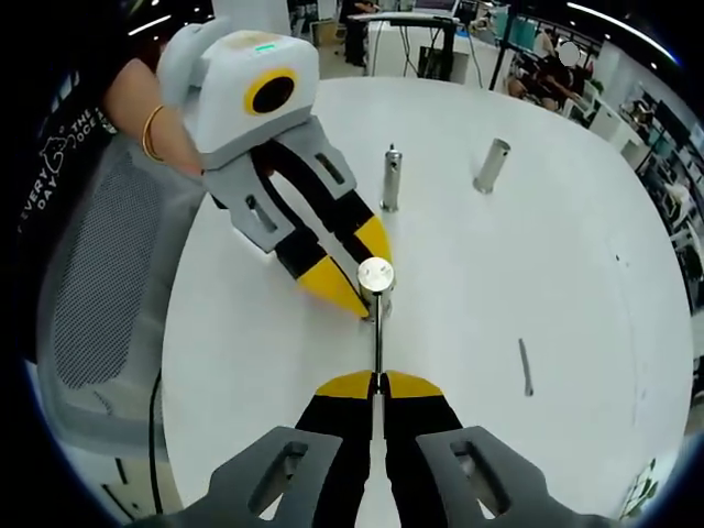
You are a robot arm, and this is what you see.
Operator: How far does the point at (x=531, y=426) lie from the point of view of this shot? No need to be exact. Write numbers in words.
Robot: Thirteen centimetres.
Operator: From the point at (x=265, y=178), how far is the point at (x=365, y=194)? No need to be exact. Write numbers in words.
Robot: Thirteen centimetres.
Operator: Distance from camera to the point at (x=447, y=232) minus distance to the point at (x=265, y=178): what is it? No need to be exact. Write numbers in words.
Robot: Nine centimetres.
Operator: How far from the camera would you say the point at (x=459, y=105) is? No need to be exact. Write numbers in words.
Robot: Thirty-three centimetres.
Operator: Relative to the point at (x=329, y=235), how far back does the point at (x=527, y=183) sit? No need to be exact. Write numbers in words.
Robot: Three centimetres.
